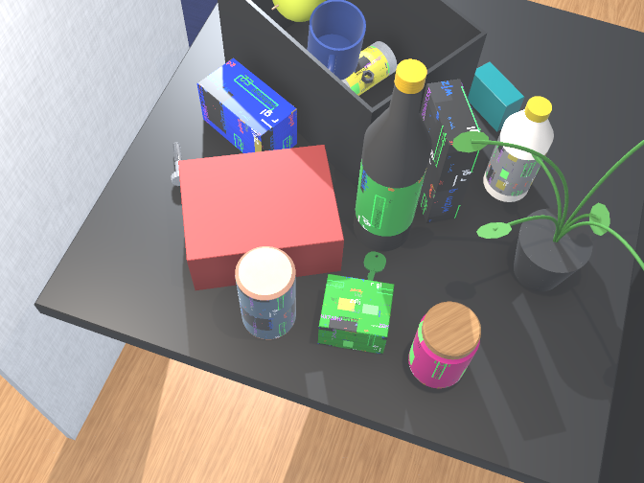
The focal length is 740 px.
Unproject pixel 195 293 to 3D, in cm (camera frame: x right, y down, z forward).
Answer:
(-15.7, 6.5, 93.0)

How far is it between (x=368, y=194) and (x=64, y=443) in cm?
116.6

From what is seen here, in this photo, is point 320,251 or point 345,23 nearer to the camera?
point 320,251

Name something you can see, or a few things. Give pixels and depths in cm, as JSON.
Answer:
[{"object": "box", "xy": [494, 96], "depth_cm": 103.0}, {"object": "key", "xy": [374, 264], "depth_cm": 95.3}, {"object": "bottle", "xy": [393, 164], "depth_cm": 80.0}, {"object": "jar", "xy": [445, 344], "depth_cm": 78.8}]

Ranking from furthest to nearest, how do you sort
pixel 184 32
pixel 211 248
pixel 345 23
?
pixel 184 32 > pixel 345 23 > pixel 211 248

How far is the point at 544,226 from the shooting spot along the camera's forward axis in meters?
0.90

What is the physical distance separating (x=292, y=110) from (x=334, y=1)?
151mm

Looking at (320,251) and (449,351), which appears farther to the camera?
(320,251)

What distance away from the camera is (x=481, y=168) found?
1035 mm

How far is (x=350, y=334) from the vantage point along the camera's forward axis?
0.86m

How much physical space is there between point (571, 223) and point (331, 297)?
290 millimetres

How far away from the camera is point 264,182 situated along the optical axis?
915mm

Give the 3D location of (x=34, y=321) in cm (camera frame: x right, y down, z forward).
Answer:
(-51.4, 14.3, 134.5)

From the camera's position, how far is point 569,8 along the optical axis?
2427 millimetres

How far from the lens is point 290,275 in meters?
0.81

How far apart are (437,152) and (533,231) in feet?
0.50

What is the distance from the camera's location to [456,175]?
897mm

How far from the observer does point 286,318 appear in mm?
864
